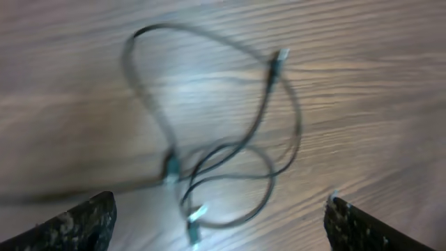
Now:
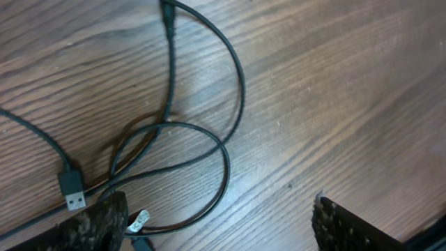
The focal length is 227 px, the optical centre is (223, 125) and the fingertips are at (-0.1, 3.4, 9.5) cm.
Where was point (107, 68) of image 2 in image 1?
[224, 99]
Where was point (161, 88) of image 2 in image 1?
[249, 122]
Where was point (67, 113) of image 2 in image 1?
[188, 119]
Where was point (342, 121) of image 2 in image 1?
[350, 181]
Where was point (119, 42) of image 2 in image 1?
[237, 85]
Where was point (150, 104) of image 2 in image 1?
[239, 130]
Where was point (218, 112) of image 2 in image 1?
[276, 150]
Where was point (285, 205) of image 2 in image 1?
[296, 233]
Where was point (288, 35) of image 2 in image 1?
[331, 114]
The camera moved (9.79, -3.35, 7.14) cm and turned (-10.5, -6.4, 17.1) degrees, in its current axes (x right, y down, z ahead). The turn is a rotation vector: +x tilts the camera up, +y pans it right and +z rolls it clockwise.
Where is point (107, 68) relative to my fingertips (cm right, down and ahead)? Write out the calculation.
In image 1: (224, 99)
Lens distortion: small
Corrected for the turn = (224, 99) rotated by (10.5, 6.4, -17.1) degrees = (235, 53)
Disparity in x = 235 - 107 = 128 px
Pixels from centre = 235 - 223 = 12 px
Depth = (focal length · move right - pixels from centre · move ahead) / disparity = (227 · 9.79 - 12 · 7.14) / 128 = (2222.33 - 85.68) / 128 = 2136.65 / 128 = 16.7 cm
Right of the camera = (x - centre x) · depth / focal length = (107 - 223) · 16.7 / 227 = -8.5 cm
Down from the camera = (y - centre y) · depth / focal length = (68 - 125) · 16.7 / 227 = -4.2 cm
Offset = (right, down, depth) - fingertips = (-8.5, -4.2, 16.7) - (-0.1, 3.4, 9.5) = (-8.4, -7.6, 7.2) cm
Between the fingers? no
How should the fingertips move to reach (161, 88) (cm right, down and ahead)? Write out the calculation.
In image 1: (249, 122)
Lens distortion: small
Corrected for the turn = (249, 122) rotated by (10.5, 6.4, -17.1) degrees = (267, 68)
Disparity in x = 267 - 161 = 106 px
Pixels from centre = 267 - 223 = 44 px
Depth = (focal length · move right - pixels from centre · move ahead) / disparity = (227 · 9.79 - 44 · 7.14) / 106 = (2222.33 - 314.16) / 106 = 1908.17 / 106 = 18.0 cm
Right of the camera = (x - centre x) · depth / focal length = (161 - 223) · 18.0 / 227 = -4.9 cm
Down from the camera = (y - centre y) · depth / focal length = (88 - 125) · 18.0 / 227 = -2.9 cm
Offset = (right, down, depth) - fingertips = (-4.9, -2.9, 18.0) - (-0.1, 3.4, 9.5) = (-4.8, -6.3, 8.5) cm
Between the fingers? no
